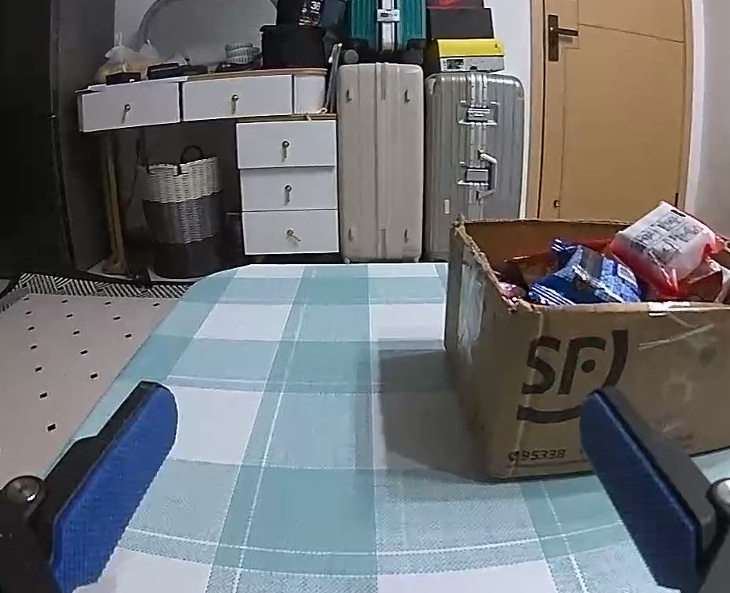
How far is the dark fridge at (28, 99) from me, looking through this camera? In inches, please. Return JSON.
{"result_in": 56.8}

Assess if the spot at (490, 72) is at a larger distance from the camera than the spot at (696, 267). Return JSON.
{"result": true}

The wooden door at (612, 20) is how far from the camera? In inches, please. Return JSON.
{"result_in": 76.6}

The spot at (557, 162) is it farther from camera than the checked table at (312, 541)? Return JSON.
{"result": true}

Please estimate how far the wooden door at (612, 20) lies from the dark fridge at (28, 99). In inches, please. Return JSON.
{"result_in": 106.1}

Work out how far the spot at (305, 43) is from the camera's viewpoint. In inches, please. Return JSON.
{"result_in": 60.7}

